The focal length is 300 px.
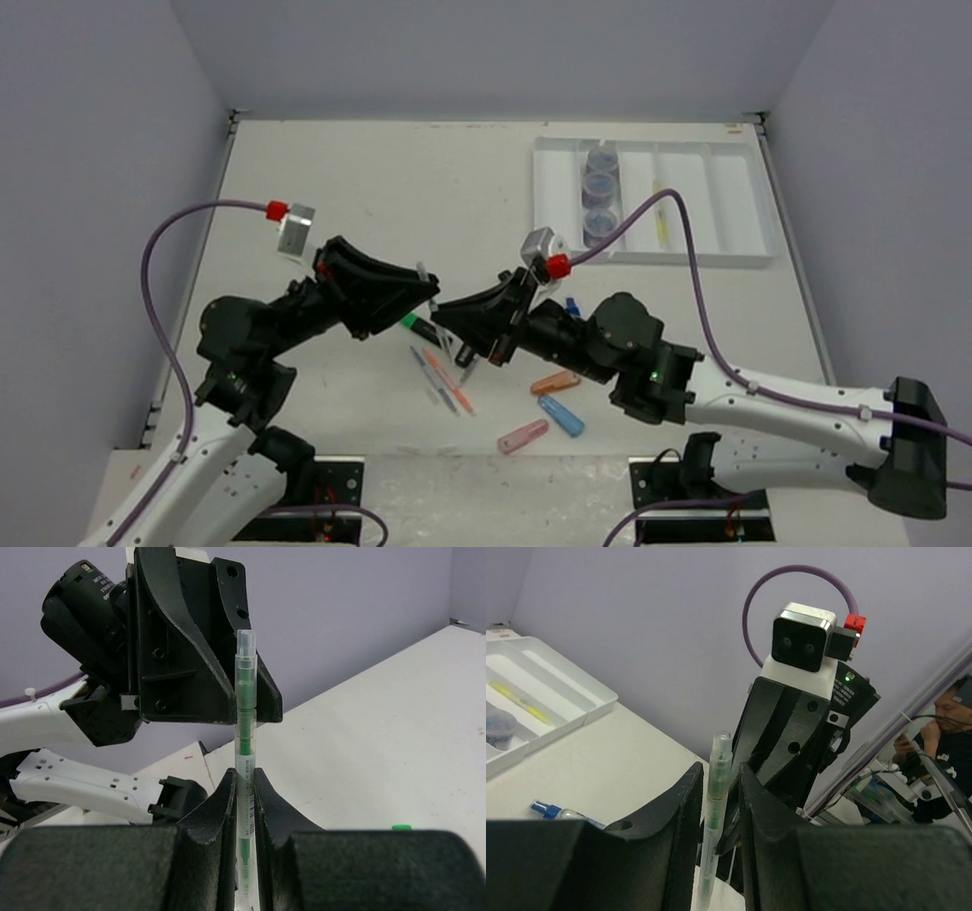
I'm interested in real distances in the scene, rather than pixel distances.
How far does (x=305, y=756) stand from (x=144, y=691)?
46.9 centimetres

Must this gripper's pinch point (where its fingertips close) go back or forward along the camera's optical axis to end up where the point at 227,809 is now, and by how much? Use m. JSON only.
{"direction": "back", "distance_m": 0.054}

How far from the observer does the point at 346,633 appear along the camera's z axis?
71.6cm

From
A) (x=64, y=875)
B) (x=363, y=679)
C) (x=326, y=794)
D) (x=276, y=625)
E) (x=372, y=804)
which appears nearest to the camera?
(x=64, y=875)

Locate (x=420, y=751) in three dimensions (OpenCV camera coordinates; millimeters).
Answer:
(295, 30, 508)

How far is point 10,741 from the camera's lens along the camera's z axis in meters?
0.355

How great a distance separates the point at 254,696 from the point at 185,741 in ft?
2.075

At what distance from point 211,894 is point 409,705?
2.090 feet

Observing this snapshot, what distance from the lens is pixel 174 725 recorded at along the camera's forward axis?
2.318ft

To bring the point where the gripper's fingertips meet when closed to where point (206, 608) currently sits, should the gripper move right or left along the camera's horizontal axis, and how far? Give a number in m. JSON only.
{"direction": "left", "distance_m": 0.024}

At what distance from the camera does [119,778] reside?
0.422 m

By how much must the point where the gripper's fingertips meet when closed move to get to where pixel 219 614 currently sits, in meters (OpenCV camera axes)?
(-0.016, -0.087, 0.025)

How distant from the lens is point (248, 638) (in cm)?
11.8

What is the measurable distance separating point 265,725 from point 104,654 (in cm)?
50.1

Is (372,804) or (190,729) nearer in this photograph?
(372,804)

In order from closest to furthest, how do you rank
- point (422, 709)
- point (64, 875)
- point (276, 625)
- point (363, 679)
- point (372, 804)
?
point (64, 875)
point (372, 804)
point (422, 709)
point (276, 625)
point (363, 679)

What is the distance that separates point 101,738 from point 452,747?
20.60 inches

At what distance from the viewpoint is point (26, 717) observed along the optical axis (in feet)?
1.084

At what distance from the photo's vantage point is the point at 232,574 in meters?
0.188

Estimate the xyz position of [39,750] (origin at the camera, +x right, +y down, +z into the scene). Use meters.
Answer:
(-0.295, 0.024, 0.415)

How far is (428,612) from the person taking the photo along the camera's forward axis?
2.476 feet

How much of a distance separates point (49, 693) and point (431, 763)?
0.550 metres

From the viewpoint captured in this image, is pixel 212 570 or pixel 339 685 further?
pixel 339 685

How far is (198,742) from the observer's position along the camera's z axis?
0.742 metres

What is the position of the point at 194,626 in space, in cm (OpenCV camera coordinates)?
(-2.7, -5.3, 14.6)

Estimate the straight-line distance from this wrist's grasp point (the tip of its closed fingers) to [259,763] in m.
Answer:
0.481

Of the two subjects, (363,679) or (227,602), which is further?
(363,679)
